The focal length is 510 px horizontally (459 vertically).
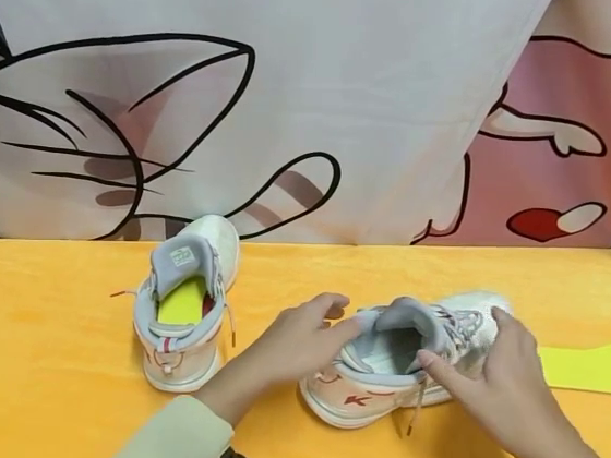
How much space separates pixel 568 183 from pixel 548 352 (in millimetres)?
234

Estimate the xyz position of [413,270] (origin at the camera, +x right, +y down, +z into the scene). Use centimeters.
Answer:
(14.5, 6.4, 75.3)

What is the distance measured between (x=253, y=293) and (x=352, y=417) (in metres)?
0.23

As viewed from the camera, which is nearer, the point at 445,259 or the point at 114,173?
the point at 114,173

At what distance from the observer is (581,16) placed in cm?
52.6

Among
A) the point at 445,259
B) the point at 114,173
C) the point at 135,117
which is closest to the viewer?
the point at 135,117

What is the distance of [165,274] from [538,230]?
525mm

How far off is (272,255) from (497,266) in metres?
0.31

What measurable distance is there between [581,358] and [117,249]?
2.003 ft

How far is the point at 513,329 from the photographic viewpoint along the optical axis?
52.0 centimetres

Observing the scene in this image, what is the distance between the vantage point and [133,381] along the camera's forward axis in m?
0.58

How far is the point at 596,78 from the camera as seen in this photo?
1.937 ft

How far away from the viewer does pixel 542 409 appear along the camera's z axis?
457 millimetres

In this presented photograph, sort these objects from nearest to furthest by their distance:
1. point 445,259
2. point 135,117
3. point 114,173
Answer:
point 135,117 → point 114,173 → point 445,259

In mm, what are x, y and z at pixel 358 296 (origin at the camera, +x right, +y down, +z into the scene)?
(69, 103, 717)

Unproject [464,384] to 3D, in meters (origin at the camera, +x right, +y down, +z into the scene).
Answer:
(0.134, 0.150, 0.473)

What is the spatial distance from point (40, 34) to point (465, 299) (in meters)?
0.57

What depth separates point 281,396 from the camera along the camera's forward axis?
1.936 ft

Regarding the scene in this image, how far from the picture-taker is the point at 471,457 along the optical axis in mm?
569

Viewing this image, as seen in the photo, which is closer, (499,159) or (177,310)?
(177,310)

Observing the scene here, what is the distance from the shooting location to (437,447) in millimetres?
565

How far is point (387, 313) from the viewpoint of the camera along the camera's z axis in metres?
0.56
